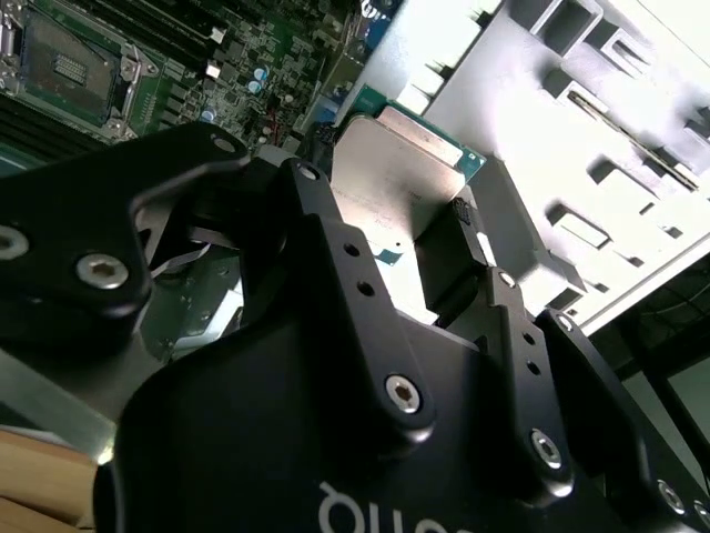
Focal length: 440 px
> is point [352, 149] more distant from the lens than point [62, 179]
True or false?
true
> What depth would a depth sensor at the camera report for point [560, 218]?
Maybe 14.3 inches.
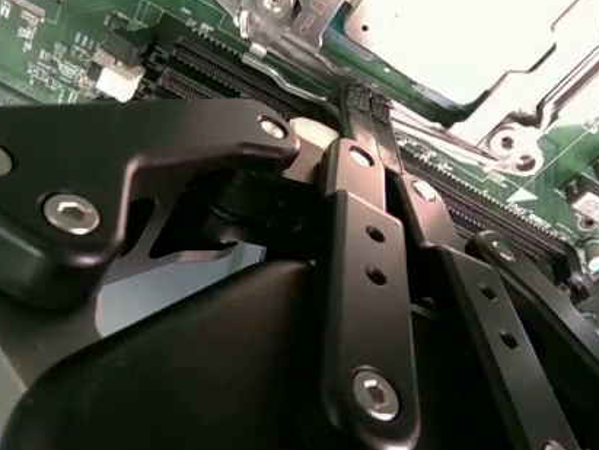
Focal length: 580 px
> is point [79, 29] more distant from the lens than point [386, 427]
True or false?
true
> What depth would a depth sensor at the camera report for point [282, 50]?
Maybe 5.7 inches.
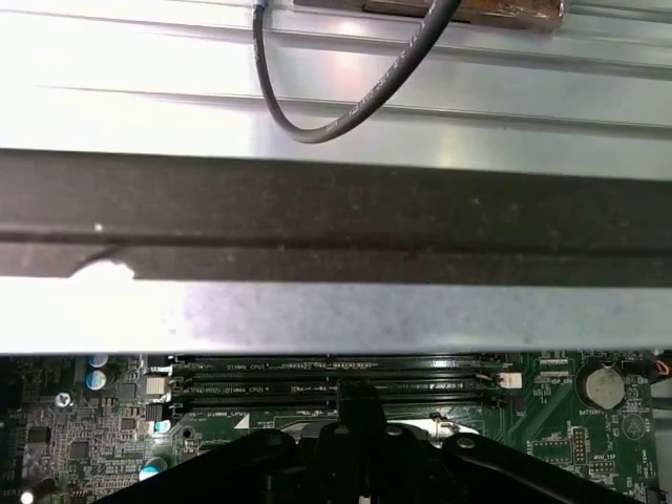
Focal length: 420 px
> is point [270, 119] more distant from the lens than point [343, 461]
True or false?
true
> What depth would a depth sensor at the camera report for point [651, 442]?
Maybe 8.0 inches.
